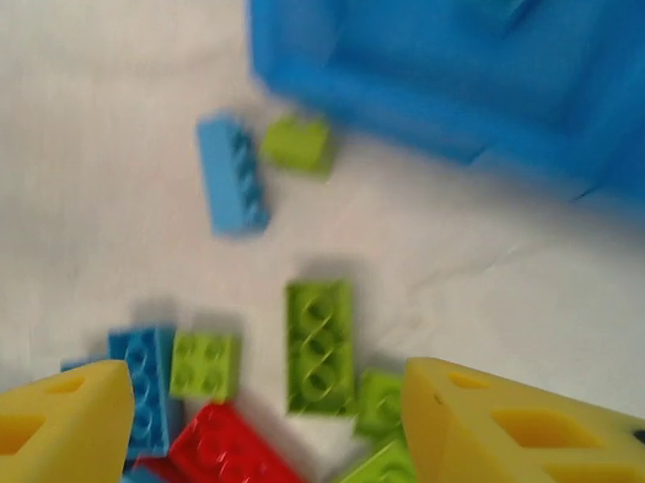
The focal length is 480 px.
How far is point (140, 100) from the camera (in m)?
0.317
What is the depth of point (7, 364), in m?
0.307
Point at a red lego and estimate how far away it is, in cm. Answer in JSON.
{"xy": [220, 452], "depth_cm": 23.2}
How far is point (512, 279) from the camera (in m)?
0.229
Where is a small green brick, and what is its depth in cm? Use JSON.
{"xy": [207, 359], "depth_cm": 24.6}
